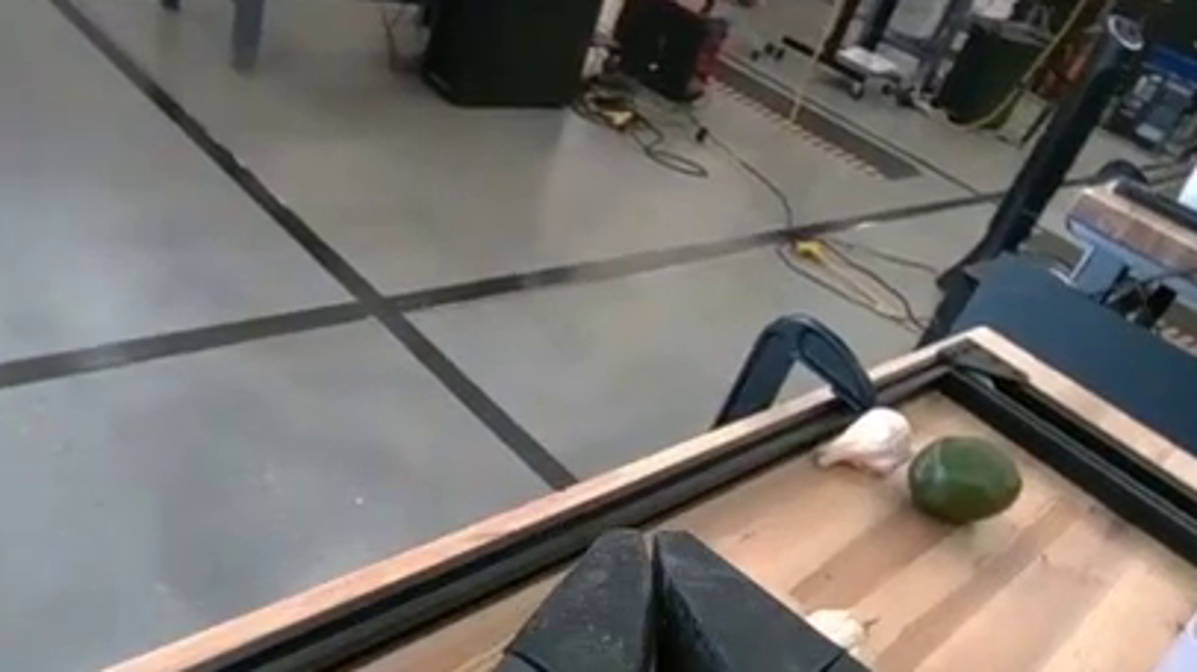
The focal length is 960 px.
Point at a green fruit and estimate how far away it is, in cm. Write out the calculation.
Position in the image: (965, 478)
Opposite edges: (909, 480), (1018, 480)
Size in pixels = 1018 - 909 = 109 px
True size ≈ 6.7 cm
Distance = focal length × true size / size in pixels = 960 × 6.7 / 109 = 59.0 cm
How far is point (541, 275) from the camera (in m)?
2.690
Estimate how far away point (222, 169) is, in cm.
261.0
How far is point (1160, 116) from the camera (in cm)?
529.5
